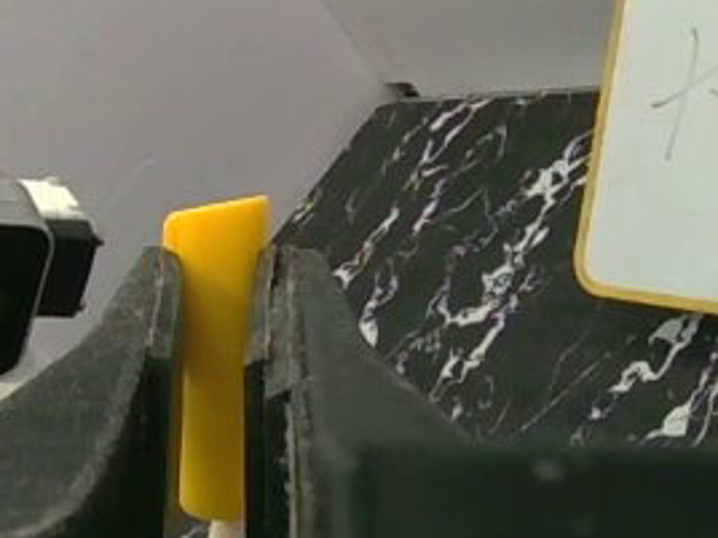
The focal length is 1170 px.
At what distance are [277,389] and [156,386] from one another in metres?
0.010

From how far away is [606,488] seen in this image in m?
0.035

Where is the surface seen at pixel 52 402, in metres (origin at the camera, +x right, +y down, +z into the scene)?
(-0.024, 0.010, 0.092)

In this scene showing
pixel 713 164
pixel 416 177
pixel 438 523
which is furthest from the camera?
pixel 416 177

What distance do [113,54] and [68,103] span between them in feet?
0.174

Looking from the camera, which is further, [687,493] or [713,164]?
[713,164]

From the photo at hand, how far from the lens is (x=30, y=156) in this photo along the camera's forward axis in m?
0.828

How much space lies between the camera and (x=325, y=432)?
85 mm

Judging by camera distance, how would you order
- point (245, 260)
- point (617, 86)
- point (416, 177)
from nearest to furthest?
point (245, 260)
point (617, 86)
point (416, 177)

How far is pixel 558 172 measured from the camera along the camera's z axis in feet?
2.533

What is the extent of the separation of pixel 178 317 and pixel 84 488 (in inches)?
1.79

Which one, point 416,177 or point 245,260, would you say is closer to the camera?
point 245,260

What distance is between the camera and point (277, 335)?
109 mm

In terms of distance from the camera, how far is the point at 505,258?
73.8cm

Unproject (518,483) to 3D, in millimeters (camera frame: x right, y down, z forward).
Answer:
(5, 6, 35)

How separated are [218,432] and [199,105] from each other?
80.3 centimetres

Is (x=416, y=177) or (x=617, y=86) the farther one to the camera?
(x=416, y=177)

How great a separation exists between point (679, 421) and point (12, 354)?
0.387 meters

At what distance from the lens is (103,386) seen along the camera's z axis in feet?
0.311

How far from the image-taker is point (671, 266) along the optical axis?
586 mm

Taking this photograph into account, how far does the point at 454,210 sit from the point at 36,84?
0.314m

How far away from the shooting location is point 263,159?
0.956m

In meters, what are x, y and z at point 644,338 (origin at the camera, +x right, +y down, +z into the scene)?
(0.147, 0.035, 0.620)
